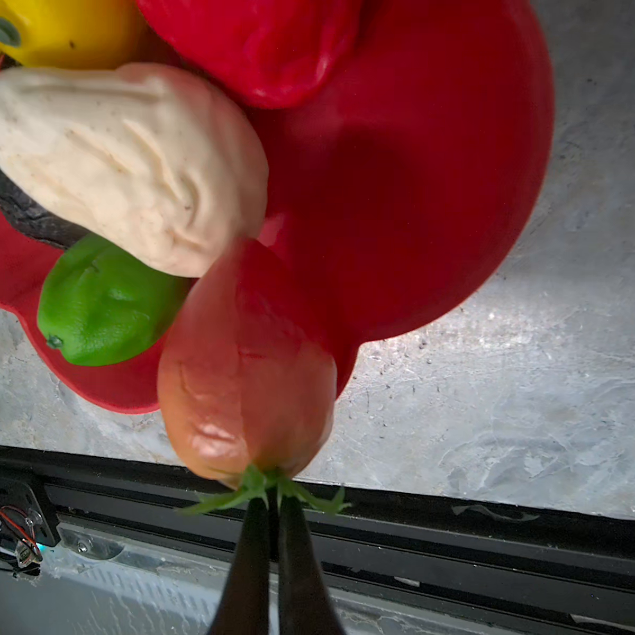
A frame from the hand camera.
> To move the cream pear toward the frame edge it is already nearest, should the wrist yaw left or right?
A) left
B) right
B
> If the camera pans left, will the cream pear drift toward the middle of the frame?
A) no
B) yes
B
